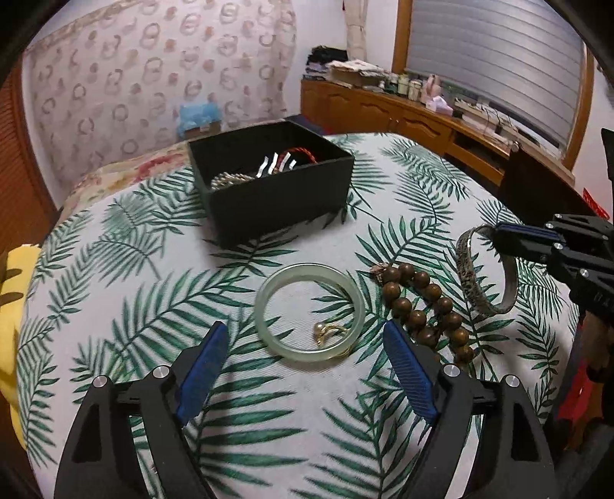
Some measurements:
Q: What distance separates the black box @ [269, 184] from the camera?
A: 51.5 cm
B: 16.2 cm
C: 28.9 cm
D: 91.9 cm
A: B
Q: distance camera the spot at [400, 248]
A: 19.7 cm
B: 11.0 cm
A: A
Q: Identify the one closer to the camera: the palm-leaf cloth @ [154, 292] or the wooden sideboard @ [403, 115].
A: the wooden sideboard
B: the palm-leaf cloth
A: B
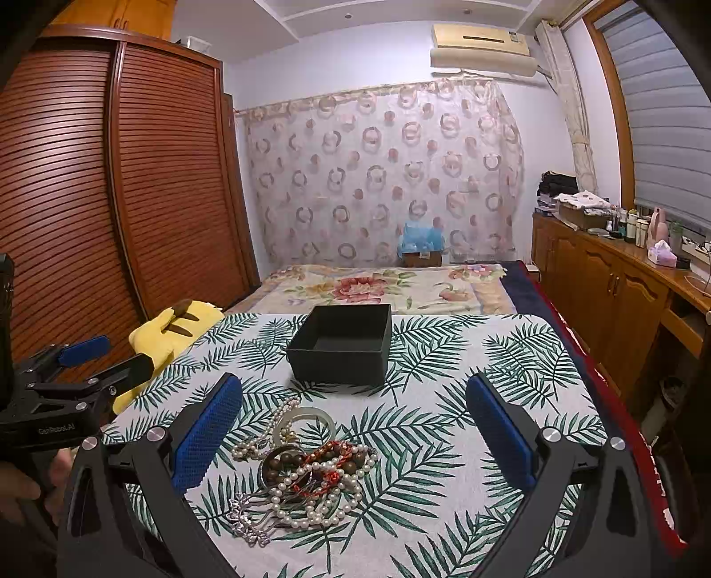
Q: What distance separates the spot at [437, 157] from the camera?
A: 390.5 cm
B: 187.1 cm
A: B
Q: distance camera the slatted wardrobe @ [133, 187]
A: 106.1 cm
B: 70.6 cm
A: B
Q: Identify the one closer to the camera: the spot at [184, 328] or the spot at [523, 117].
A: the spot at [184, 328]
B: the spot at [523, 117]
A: A
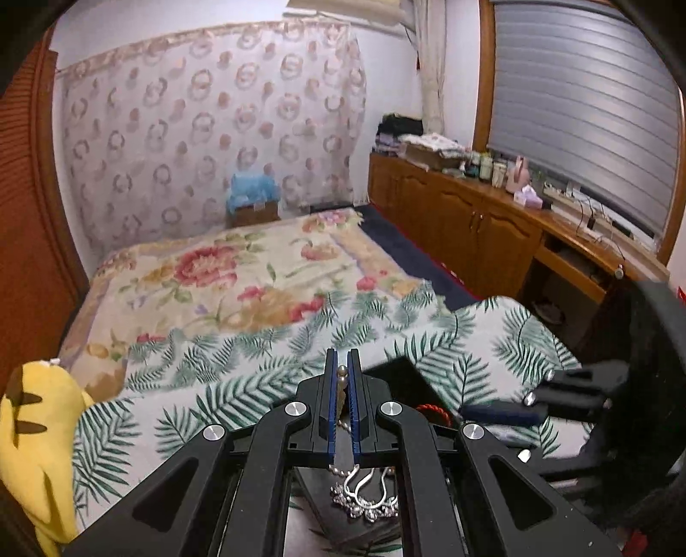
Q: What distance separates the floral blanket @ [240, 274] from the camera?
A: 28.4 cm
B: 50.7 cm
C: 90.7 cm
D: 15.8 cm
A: C
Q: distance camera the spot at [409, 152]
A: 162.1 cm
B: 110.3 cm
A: A
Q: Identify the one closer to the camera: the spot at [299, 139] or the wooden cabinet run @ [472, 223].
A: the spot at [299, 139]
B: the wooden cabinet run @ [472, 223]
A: B
